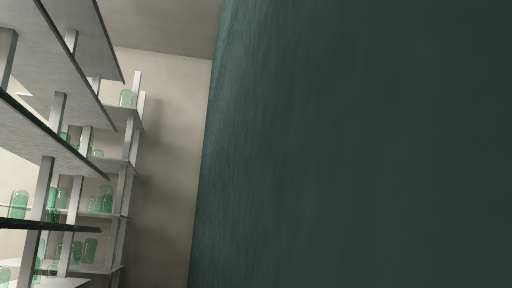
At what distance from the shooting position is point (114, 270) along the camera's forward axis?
400.9cm

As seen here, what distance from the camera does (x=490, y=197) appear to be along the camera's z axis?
7.43 inches

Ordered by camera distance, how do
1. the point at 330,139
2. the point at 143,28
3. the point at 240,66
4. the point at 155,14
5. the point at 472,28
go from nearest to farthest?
the point at 472,28 → the point at 330,139 → the point at 240,66 → the point at 155,14 → the point at 143,28

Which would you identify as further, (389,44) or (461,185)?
(389,44)

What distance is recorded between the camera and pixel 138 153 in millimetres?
5022

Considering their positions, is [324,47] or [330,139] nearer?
[330,139]

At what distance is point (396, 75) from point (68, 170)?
12.254ft

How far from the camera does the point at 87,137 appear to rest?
3.954 metres

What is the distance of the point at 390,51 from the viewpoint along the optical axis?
30.7cm

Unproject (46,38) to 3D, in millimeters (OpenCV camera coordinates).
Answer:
(-1057, -532, 2207)

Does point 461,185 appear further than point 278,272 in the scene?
No

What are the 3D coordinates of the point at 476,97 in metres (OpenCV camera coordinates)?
(0.104, -0.022, 0.206)

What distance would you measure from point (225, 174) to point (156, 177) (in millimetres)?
3621

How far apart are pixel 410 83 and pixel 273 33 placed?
0.599 m

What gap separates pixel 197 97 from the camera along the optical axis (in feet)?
17.303

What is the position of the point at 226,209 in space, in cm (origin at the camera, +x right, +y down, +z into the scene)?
(-9.1, 20.2, 135.2)

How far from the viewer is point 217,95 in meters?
2.895

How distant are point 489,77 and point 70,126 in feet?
17.218

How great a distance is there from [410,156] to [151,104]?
5.100 meters

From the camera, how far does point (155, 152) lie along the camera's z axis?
505.6 centimetres

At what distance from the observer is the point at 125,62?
5.214 m

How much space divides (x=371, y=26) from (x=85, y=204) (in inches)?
194.42

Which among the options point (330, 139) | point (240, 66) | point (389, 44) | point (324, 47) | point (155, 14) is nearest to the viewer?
point (389, 44)
